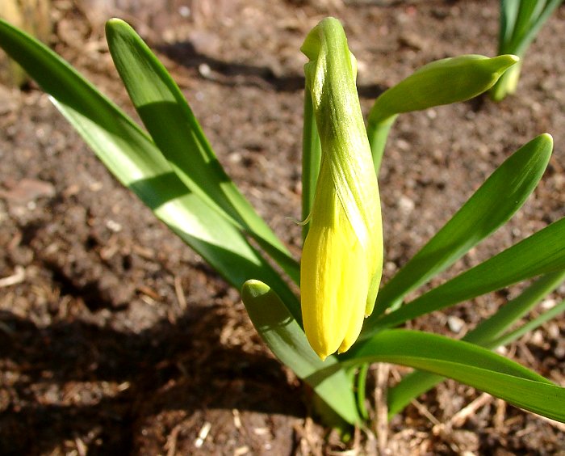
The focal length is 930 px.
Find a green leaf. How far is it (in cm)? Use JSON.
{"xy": [186, 137], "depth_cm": 20.5}
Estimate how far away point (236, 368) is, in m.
0.253
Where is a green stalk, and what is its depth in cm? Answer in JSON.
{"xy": [308, 161], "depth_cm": 20.4}
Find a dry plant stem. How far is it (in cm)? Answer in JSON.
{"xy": [382, 407], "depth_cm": 24.0}
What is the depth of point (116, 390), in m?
0.268
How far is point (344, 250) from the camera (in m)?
0.168
